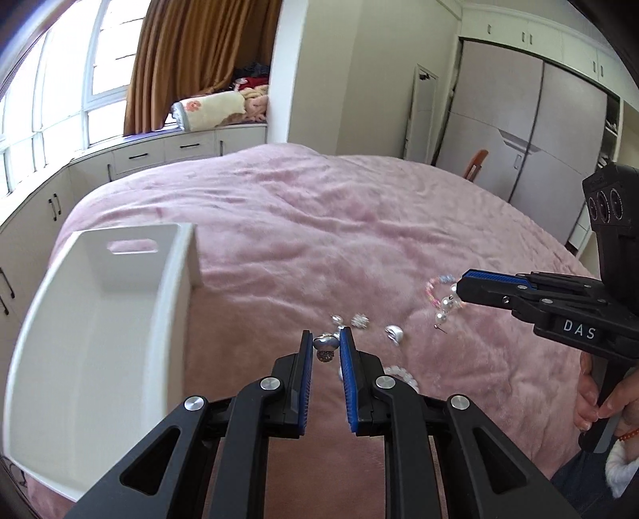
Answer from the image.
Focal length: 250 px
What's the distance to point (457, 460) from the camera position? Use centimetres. 4.7 cm
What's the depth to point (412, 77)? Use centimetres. 150.3 cm
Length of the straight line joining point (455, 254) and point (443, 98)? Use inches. 96.5 in
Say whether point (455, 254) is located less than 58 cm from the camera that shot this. Yes
